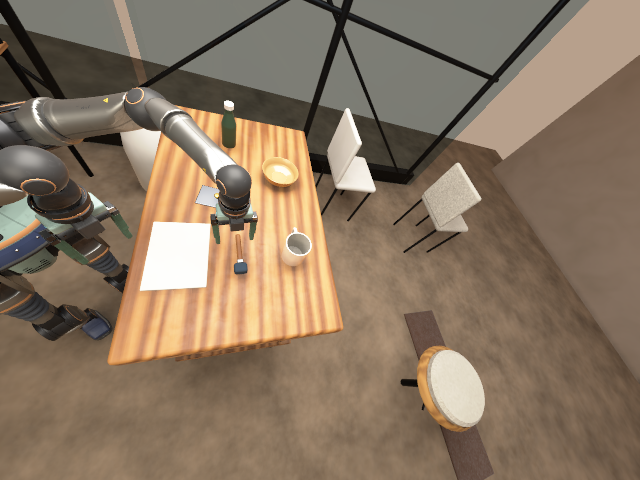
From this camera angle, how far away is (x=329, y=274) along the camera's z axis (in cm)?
82.0

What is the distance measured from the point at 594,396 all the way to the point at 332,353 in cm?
302.3

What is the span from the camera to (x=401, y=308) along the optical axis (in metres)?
2.116

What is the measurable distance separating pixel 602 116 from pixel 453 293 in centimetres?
333.6

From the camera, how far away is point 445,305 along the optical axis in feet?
7.589

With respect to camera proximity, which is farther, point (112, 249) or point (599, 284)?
point (599, 284)

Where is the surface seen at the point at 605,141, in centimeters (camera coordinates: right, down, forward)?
(383.6, -132.3, 301.2)

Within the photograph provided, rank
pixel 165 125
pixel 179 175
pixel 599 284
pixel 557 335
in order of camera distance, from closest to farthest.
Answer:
pixel 165 125, pixel 179 175, pixel 557 335, pixel 599 284

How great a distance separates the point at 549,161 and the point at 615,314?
2305mm

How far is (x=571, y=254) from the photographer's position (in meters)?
3.296

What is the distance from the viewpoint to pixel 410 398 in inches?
68.66

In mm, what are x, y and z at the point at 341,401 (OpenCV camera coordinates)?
(151, 1136, 1576)

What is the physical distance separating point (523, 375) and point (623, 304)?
2.028 m

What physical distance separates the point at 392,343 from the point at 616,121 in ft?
13.735

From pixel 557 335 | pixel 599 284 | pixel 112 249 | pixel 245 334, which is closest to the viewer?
pixel 245 334

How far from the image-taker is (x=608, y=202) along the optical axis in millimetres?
2980

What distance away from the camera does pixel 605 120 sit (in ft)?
9.891

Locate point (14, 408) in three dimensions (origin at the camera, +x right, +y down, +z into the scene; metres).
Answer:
(-1.490, 0.822, 1.093)

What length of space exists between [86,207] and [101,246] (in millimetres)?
750

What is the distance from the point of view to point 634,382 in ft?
8.919

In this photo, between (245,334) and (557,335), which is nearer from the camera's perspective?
(245,334)

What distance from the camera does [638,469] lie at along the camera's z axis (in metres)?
2.131

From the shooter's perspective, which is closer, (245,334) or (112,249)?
(245,334)
